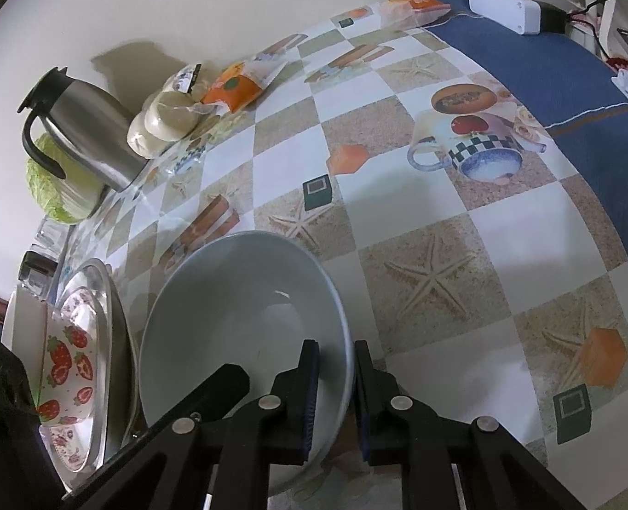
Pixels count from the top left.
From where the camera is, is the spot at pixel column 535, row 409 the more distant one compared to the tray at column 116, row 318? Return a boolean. False
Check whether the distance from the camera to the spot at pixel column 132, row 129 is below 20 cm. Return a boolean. False
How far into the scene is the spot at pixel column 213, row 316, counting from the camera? Approx. 14.9 cm.
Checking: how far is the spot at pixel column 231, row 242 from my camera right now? Approx. 13.6 cm.
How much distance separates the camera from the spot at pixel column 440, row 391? Approx. 10.6 cm.
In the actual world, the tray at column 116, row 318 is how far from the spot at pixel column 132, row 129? Approx. 31.1 cm.
